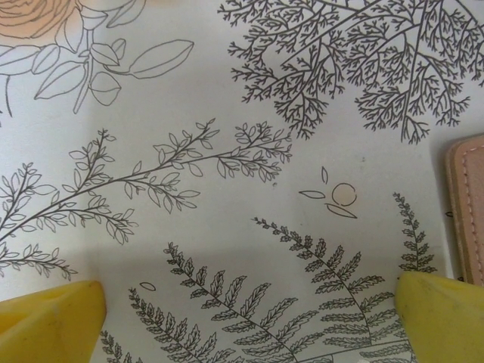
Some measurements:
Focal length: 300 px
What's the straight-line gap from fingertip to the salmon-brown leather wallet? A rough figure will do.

0.08 m.

